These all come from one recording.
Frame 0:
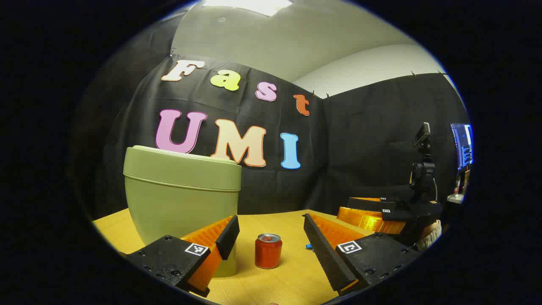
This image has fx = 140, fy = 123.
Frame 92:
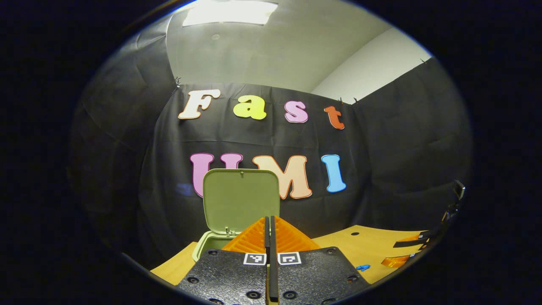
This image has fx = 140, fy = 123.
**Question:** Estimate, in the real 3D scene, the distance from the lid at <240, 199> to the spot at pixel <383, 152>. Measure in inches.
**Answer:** 40.6 inches

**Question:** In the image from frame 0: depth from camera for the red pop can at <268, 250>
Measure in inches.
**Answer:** 7.5 inches

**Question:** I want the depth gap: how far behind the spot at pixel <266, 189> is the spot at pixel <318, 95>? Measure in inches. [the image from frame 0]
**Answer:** 21.4 inches

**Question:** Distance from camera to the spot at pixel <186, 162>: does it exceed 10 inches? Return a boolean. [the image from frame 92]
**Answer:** true

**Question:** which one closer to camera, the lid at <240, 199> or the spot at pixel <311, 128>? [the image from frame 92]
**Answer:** the lid at <240, 199>

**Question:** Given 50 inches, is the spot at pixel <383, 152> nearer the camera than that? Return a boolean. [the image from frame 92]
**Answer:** true

